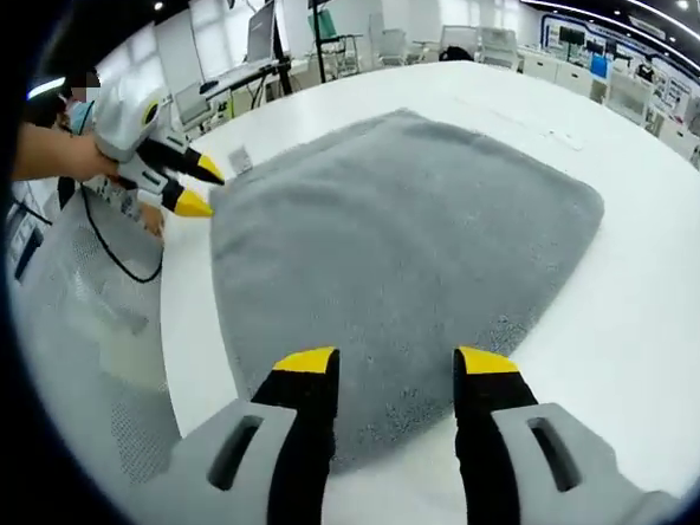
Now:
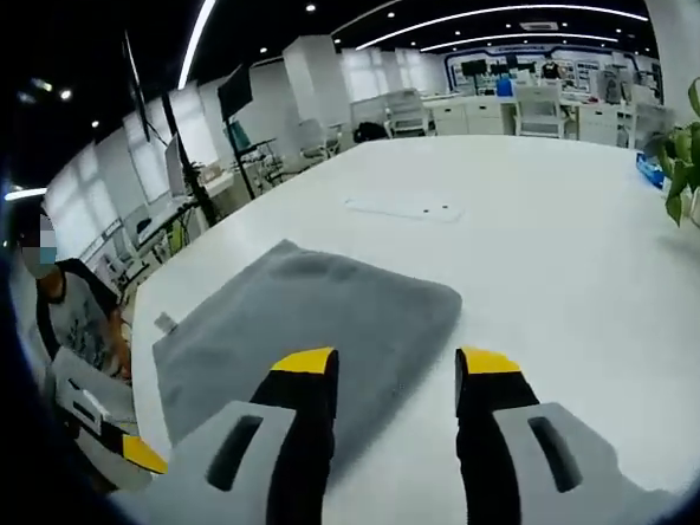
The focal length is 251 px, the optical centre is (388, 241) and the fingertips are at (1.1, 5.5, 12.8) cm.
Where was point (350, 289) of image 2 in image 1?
[497, 164]
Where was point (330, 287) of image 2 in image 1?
[474, 157]
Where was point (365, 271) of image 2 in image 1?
[513, 153]
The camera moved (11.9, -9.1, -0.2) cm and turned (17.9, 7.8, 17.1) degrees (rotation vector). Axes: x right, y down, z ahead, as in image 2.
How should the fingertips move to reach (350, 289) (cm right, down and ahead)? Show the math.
Same point in image 1: (497, 164)
Lens distortion: too large to triangulate
Depth by eye ≈ 30.6 cm
Right of the camera = (x − centre x) × depth ÷ focal length = (350 − 388) × 30.6 ÷ 251 = -4.6 cm
Down from the camera = (y − centre y) × depth ÷ focal length = (289 − 241) × 30.6 ÷ 251 = 5.9 cm
From the fingertips = (right, down, depth) − fingertips = (-4.6, 5.9, 30.6) − (1.1, 5.5, 12.8) = (-5.7, 0.4, 17.8) cm
Between the fingers? no
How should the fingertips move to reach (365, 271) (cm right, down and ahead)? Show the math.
Same point in image 1: (513, 153)
Lens distortion: too large to triangulate
Depth by eye ≈ 32.8 cm
Right of the camera = (x − centre x) × depth ÷ focal length = (365 − 388) × 32.8 ÷ 251 = -3.0 cm
Down from the camera = (y − centre y) × depth ÷ focal length = (271 − 241) × 32.8 ÷ 251 = 3.9 cm
From the fingertips = (right, down, depth) − fingertips = (-3.0, 3.9, 32.8) − (1.1, 5.5, 12.8) = (-4.1, -1.6, 20.0) cm
Between the fingers? no
